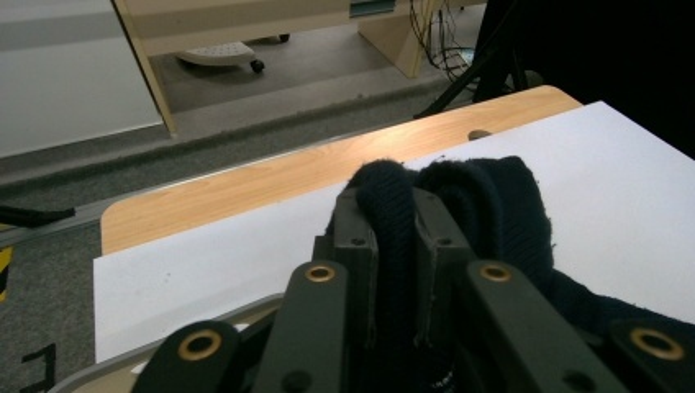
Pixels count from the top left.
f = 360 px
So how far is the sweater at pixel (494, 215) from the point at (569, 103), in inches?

That's roughly 26.6 inches.

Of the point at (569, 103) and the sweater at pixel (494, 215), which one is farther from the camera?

The point at (569, 103) lies farther out.

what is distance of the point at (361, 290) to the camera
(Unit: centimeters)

Close to 8.1 centimeters.

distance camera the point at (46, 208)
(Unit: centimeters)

Close to 116.0 centimeters.

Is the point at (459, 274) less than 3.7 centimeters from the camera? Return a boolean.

false

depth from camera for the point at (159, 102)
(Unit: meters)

I'd say 1.317 meters.

